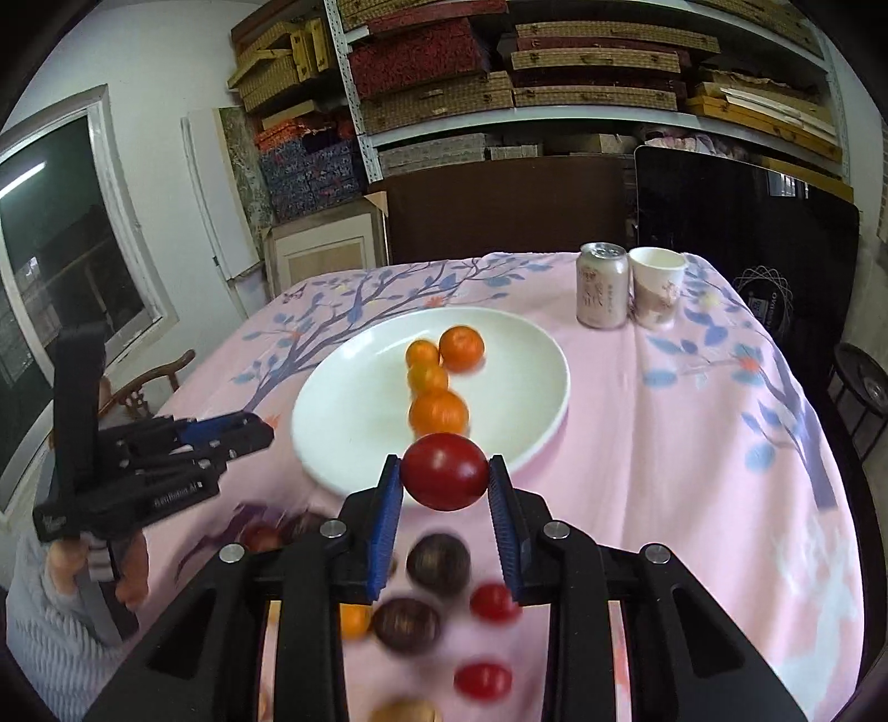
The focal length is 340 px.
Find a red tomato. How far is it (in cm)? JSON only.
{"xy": [442, 467], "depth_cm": 12.3}
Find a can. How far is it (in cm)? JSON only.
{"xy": [603, 264], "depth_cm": 32.5}
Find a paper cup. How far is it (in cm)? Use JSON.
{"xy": [658, 269], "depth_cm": 29.9}
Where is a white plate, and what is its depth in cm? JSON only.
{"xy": [349, 412], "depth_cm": 33.0}
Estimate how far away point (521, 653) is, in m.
0.146
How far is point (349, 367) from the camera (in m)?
0.370
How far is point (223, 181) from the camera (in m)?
1.069
